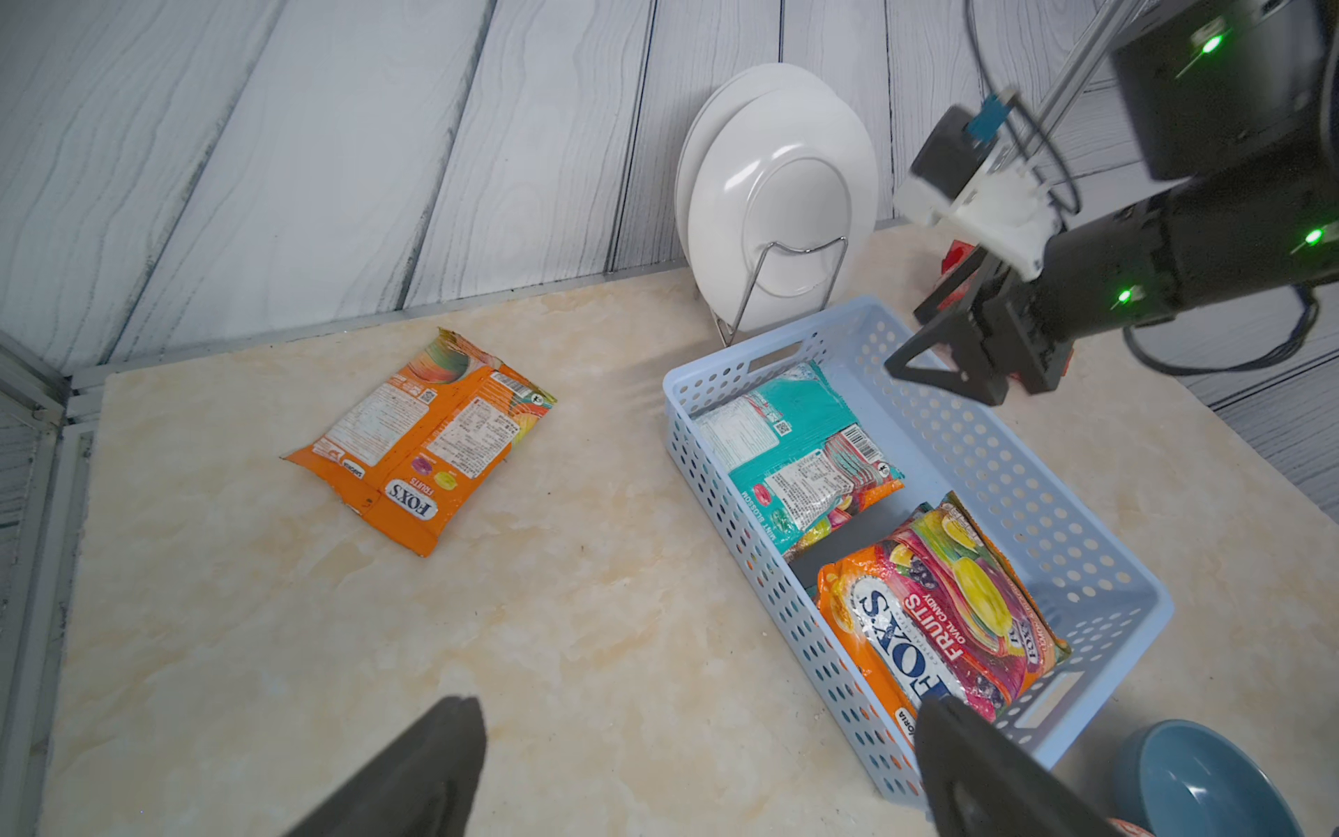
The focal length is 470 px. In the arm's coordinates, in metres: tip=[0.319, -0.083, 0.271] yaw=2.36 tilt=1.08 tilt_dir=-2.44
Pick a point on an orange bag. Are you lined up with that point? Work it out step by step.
Orange bag: pixel (428, 441)
Going straight down, the gripper lands at: (628, 762)
Offset right in the picture ~ -0.175 m
Offset up in the picture ~ 0.203 m
Picture right, in the arm's axes = (cos(yaw), sin(yaw)) = (cos(2.36), sin(2.36)) = (-0.710, 0.704)
Picture up, in the arm's axes = (-sin(yaw), cos(yaw)) = (-0.704, -0.710)
Move = offset right * picture right + offset up * picture up = -0.175 * (-0.710, 0.704) + 0.203 * (-0.704, -0.710) = (-0.019, -0.267) m
Target = tip + move = (0.319, -0.083) + (-0.019, -0.267) = (0.300, -0.350) m
Distance to move = sqrt((-0.019)**2 + (-0.267)**2) = 0.268 m
Lined up (within 0.02 m)? 0.268 >= 0.02, so no
